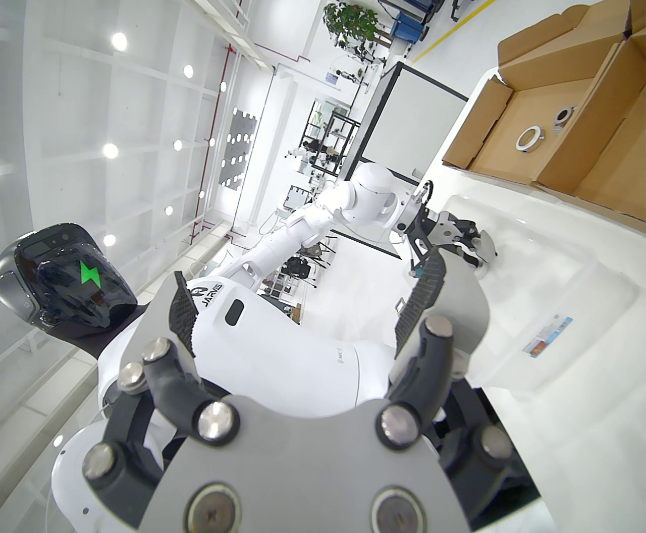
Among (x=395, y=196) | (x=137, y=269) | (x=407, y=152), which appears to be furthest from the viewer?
(x=137, y=269)

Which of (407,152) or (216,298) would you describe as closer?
(216,298)

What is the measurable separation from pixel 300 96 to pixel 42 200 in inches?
208.83

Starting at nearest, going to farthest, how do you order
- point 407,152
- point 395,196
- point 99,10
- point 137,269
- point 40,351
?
point 395,196
point 407,152
point 99,10
point 40,351
point 137,269

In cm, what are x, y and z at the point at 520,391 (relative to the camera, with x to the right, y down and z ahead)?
(28.7, 17.9, 30.5)

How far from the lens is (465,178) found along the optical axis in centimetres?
59.5

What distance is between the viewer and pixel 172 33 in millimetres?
3743

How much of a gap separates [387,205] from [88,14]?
173.65 inches

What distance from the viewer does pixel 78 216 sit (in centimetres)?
350.8

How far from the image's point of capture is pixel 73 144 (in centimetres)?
304.1

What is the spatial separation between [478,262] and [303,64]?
22.509ft

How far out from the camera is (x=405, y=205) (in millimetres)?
409

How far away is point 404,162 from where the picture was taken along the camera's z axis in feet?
3.343

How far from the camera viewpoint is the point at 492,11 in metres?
2.036

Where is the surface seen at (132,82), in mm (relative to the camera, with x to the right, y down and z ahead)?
(-2639, -2664, 3481)

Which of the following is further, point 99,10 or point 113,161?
point 113,161

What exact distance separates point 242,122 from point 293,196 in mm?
2291

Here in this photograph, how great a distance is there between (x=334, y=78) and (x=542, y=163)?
665.2 centimetres

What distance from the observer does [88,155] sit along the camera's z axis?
3.275 meters

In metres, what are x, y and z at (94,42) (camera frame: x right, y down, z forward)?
(-2.633, -2.696, 2.723)

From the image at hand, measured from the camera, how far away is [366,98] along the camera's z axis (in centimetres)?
546.9

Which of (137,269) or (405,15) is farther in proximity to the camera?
(137,269)

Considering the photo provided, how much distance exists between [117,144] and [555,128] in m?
5.000
